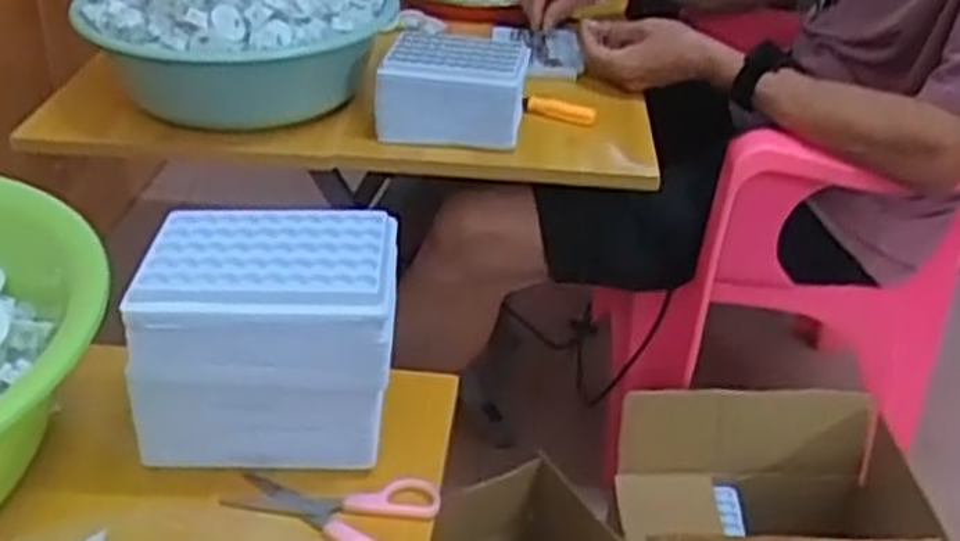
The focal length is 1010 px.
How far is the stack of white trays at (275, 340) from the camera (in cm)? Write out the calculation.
Endpoints: (119, 307), (396, 309)
Actual size ~ 15.1 cm
Size in pixels = sqrt((396 - 119)**2 + (309 - 307)**2) = 277 px
Depth = focal length * actual size / size in pixels = 1010 * 15.1 / 277 = 55.1 cm
